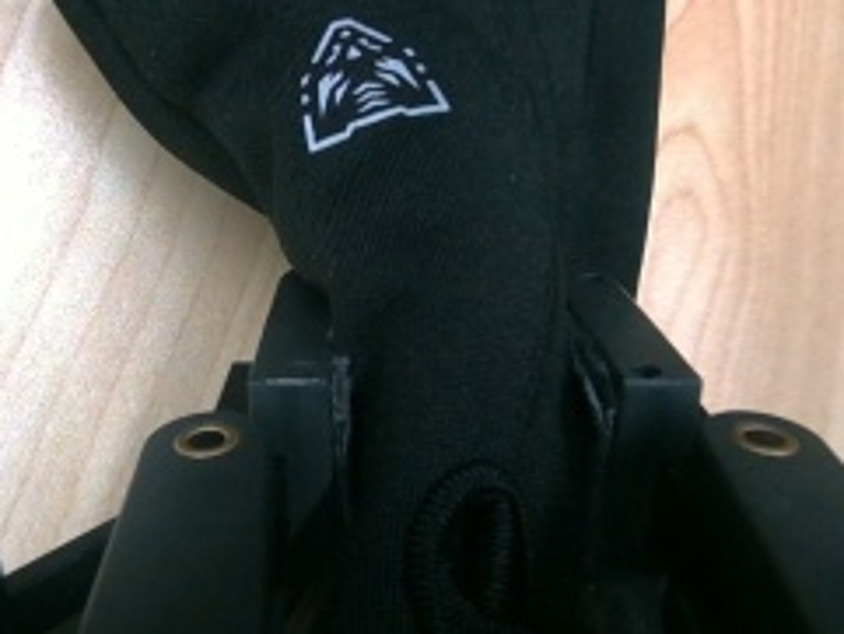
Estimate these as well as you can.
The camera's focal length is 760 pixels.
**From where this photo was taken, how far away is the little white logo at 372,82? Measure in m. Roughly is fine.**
Somewhere near 0.10 metres.

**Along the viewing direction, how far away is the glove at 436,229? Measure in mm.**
It's 90 millimetres away.

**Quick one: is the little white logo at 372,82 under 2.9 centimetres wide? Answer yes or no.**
yes

